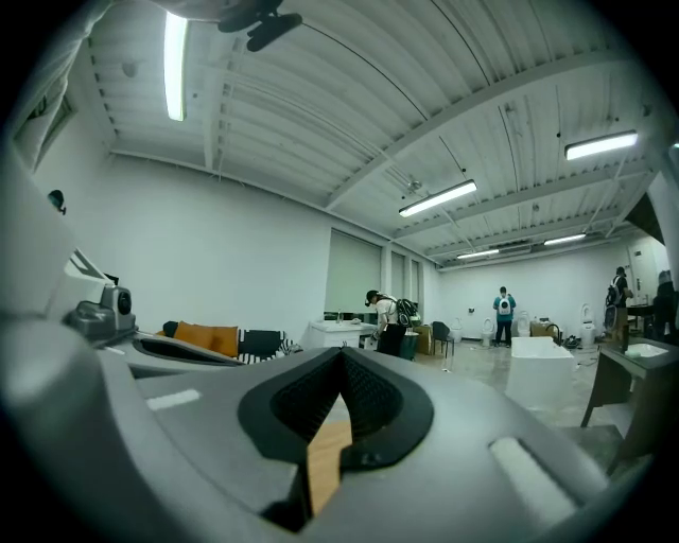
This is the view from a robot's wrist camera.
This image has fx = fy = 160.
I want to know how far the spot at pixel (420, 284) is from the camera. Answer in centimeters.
437.0 centimeters
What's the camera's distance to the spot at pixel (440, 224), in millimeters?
2670 millimeters
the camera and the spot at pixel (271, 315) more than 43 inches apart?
yes
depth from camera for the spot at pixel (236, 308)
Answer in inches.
70.6 inches
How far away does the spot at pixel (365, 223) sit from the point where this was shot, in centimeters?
305.2 centimeters
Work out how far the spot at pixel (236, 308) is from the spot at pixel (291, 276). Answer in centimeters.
87.3 centimeters
